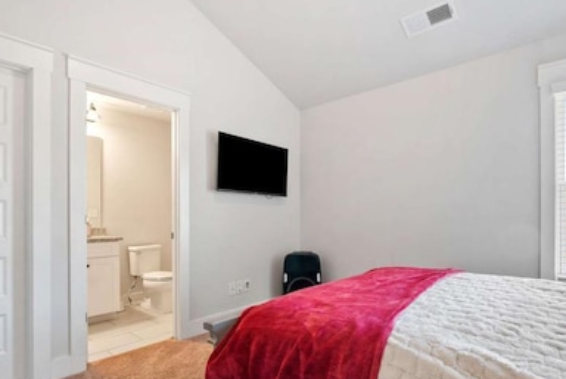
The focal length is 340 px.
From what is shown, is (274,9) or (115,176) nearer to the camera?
(274,9)

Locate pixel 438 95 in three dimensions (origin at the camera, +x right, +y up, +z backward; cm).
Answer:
(142, 84, -312)

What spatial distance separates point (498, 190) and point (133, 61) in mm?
3114

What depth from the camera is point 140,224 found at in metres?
4.61

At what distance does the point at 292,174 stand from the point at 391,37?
179 cm

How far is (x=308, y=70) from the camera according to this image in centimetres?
366

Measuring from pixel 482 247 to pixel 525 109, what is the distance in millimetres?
1141

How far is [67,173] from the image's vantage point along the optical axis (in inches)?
98.0

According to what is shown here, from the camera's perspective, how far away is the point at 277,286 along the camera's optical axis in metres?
3.92

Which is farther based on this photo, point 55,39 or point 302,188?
point 302,188

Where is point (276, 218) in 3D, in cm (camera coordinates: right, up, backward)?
(-6, -36, -394)

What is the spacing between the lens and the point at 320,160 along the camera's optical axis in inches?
158

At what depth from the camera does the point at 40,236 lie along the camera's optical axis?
2.33 m

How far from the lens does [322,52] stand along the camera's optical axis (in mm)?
3405

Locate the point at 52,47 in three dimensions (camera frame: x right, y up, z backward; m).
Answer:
(-1.53, 0.93, -2.51)

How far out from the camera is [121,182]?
450 centimetres

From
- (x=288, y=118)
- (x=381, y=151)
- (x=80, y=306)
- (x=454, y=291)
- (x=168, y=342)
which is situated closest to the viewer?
(x=454, y=291)

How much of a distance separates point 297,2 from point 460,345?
289 centimetres

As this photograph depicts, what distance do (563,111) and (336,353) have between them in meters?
2.68

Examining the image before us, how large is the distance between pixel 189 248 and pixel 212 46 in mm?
1922

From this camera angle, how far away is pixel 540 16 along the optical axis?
2498 mm

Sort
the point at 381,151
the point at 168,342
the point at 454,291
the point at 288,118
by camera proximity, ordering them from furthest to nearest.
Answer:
the point at 288,118, the point at 381,151, the point at 168,342, the point at 454,291

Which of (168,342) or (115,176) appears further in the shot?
(115,176)
